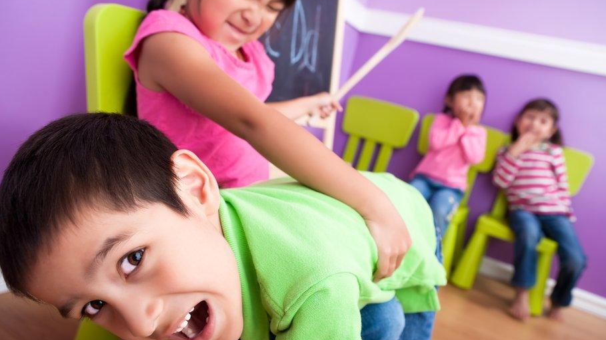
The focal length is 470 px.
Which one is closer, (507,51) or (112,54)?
(112,54)

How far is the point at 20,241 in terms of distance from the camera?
421 millimetres

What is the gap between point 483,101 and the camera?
205cm

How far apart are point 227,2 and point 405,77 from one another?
159 centimetres

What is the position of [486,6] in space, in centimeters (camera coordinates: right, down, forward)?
(82, -73, 210)

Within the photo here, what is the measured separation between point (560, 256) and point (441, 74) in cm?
94

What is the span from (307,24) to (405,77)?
1.05m

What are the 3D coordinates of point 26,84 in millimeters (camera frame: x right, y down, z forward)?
(-579, -178, 987)

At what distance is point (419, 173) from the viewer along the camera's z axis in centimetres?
210

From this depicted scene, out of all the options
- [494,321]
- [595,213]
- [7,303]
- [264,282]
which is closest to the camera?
[264,282]

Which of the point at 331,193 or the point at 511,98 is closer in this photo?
the point at 331,193

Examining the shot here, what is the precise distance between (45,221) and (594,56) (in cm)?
212

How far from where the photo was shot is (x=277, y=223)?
1.82 feet

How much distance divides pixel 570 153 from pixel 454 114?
49 centimetres

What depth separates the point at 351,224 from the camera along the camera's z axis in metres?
0.61

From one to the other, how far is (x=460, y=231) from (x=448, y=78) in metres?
0.71

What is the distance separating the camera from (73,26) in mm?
1039

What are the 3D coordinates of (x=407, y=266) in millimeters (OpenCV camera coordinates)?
(161, 150, 727)

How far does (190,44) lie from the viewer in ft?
2.35

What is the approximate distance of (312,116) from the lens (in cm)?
121

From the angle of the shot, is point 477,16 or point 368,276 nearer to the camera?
point 368,276

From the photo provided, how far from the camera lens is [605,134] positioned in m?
1.94

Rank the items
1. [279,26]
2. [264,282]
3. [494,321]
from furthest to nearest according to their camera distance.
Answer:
[494,321], [279,26], [264,282]
